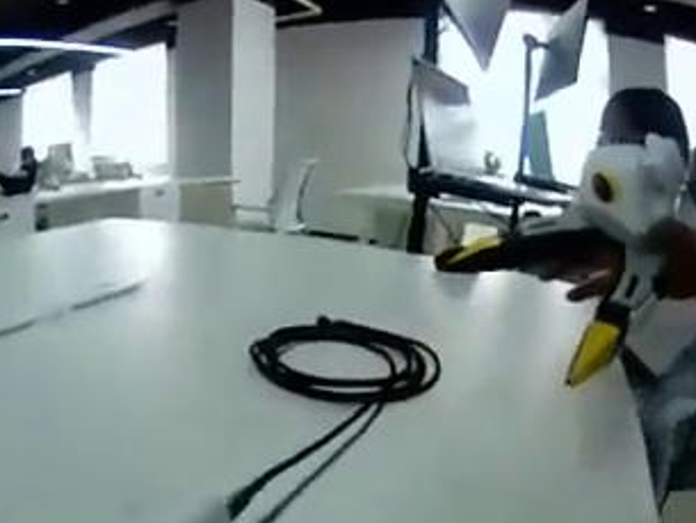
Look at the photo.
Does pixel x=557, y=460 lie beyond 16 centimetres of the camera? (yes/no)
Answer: yes
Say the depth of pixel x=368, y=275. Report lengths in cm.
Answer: 70.3 centimetres or so.
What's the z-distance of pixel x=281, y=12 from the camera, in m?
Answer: The depth is 4.859 metres.
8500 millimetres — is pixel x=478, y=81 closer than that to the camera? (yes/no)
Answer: yes
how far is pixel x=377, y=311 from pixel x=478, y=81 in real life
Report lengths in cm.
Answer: 447.7 centimetres
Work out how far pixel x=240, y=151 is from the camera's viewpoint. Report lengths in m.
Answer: 4.331 metres.
